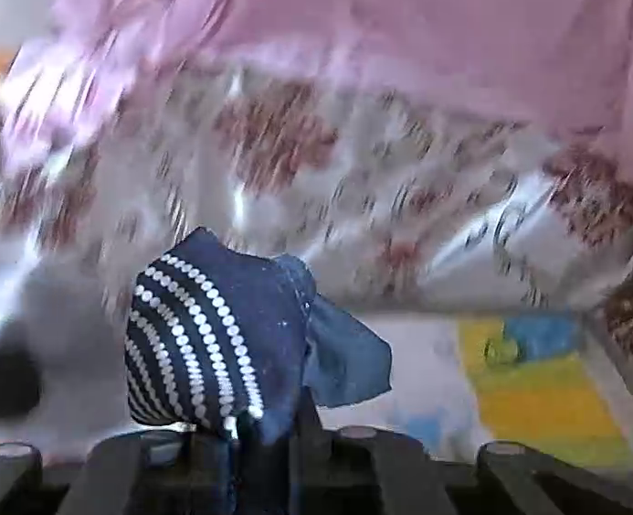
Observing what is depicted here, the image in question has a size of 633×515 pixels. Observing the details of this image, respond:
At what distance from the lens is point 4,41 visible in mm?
1328

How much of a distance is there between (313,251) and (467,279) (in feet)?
0.497

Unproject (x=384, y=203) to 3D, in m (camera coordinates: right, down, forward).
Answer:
(0.070, -0.055, 0.697)

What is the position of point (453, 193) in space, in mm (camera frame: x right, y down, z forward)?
(140, -64, 682)

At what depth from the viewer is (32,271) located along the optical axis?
59.9 cm

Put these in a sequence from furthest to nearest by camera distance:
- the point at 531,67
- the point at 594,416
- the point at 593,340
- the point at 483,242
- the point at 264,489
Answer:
the point at 531,67
the point at 483,242
the point at 593,340
the point at 594,416
the point at 264,489

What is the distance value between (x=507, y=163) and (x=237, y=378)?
2.072 feet

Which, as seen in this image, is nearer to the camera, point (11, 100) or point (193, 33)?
point (11, 100)

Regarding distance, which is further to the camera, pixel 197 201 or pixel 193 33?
pixel 193 33

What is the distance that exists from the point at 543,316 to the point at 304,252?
0.238 m

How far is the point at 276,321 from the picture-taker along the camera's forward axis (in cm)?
12.3

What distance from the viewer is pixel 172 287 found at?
0.417 feet

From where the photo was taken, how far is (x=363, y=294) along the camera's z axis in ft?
2.039

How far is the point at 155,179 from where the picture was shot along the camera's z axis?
2.342 ft

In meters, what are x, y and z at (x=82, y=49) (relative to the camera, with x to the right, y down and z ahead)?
(-0.360, -0.323, 0.978)

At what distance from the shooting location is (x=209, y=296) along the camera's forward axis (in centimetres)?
12.4

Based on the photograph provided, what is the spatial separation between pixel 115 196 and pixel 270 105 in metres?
0.228

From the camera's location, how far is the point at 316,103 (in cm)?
80.3

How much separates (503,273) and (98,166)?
18.21 inches

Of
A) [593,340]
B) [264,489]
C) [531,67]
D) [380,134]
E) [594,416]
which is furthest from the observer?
[531,67]

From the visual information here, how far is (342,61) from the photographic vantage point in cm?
84.4

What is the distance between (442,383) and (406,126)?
0.421m

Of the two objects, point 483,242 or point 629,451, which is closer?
point 629,451
